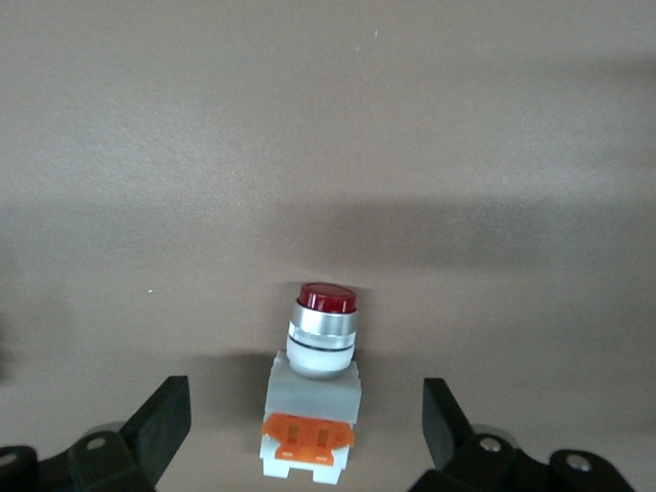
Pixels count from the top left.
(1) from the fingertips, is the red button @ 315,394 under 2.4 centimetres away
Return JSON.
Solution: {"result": true}
